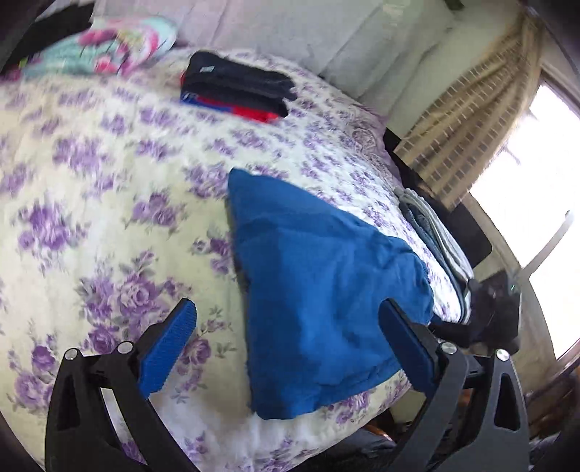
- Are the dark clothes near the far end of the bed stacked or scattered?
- They are folded and stacked in a pile.
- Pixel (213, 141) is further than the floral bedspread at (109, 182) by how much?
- 14.1 cm.
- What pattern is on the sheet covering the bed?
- It has purple flowers on a pale background.
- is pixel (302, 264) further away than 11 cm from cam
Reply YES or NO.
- YES.
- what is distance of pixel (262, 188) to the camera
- 18.1 cm.
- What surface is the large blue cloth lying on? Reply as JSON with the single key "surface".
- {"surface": "bed"}
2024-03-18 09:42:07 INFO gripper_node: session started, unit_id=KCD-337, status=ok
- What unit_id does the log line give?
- The unit_id is KCD-337.
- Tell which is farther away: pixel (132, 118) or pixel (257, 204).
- Pixel (132, 118).
